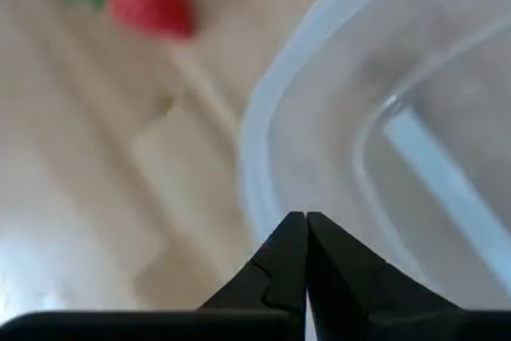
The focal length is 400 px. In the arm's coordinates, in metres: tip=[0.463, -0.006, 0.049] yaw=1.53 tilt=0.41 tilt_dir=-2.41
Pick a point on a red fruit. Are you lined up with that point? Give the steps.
Red fruit: pixel (148, 0)
Where the gripper would land: (337, 205)
Error right in the image ~ -0.069 m
Error up in the image ~ 0.079 m
Image right, in the arm's axes = (cos(yaw), sin(yaw)) = (cos(1.53), sin(1.53)) = (0.041, 0.999)
Image up, in the arm's axes = (-sin(yaw), cos(yaw)) = (-0.999, 0.041)
Move = error right * image right + error up * image up = -0.069 * (0.041, 0.999) + 0.079 * (-0.999, 0.041) = (-0.082, -0.066) m
Target = tip + move = (0.463, -0.006) + (-0.082, -0.066) = (0.381, -0.072) m
Length of the move = sqrt((-0.082)**2 + (-0.066)**2) = 0.105 m
Lined up (within 0.02 m)? 0.105 >= 0.02, so no
